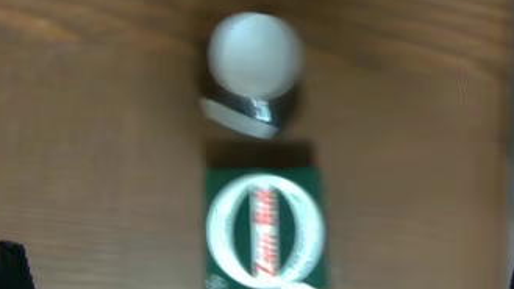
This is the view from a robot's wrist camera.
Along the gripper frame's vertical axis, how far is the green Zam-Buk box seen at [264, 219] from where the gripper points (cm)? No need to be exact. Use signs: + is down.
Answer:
10
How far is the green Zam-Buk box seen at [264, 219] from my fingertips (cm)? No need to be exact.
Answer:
17
